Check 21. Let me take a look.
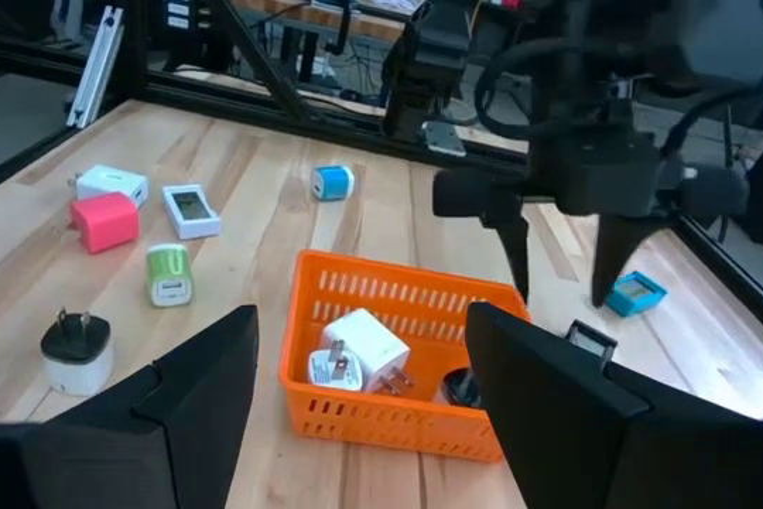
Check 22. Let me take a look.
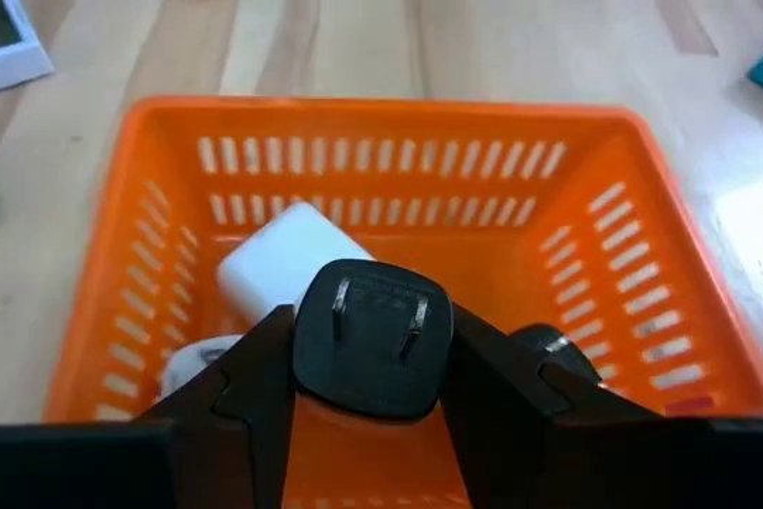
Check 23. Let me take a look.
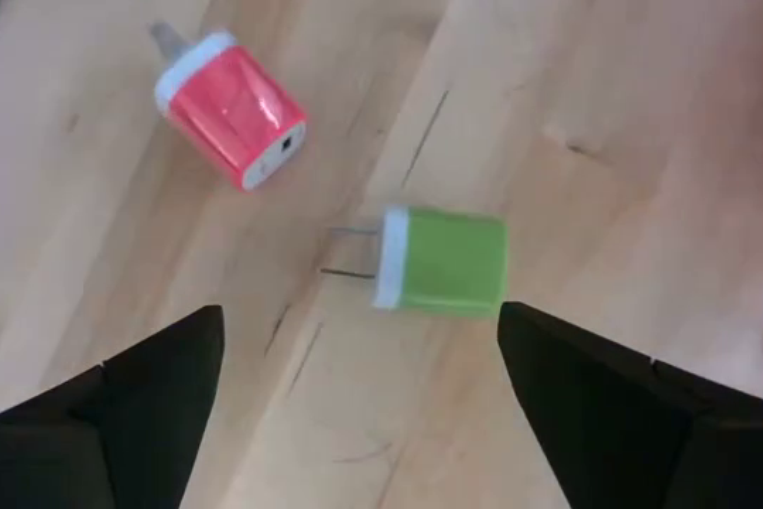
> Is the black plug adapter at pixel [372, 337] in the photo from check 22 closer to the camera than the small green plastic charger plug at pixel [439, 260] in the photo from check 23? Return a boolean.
True
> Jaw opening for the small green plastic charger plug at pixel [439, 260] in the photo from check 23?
36 mm
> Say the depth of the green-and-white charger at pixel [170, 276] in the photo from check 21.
309 mm
